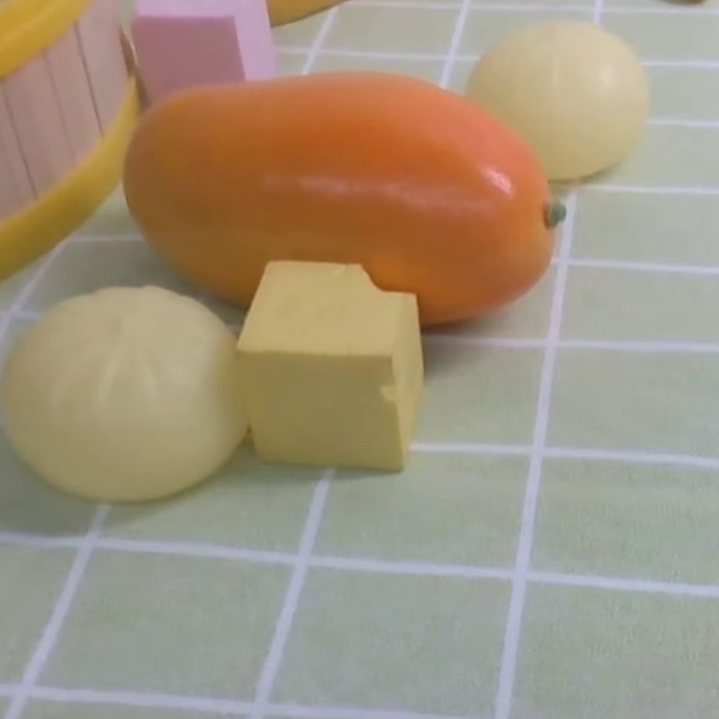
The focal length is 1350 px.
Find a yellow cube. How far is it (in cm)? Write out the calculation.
Pixel: (328, 334)
Edges: (325, 466), (336, 264)
Span in the image = √((336 − 325)² + (466 − 264)²) = 202 px
Real span ≈ 4.6 cm
Distance from the camera = focal length × real span ÷ span in the image = 1350 × 4.6 ÷ 202 = 30.7 cm
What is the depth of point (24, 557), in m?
0.292
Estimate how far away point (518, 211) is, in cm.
31.0
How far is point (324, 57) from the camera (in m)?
0.456
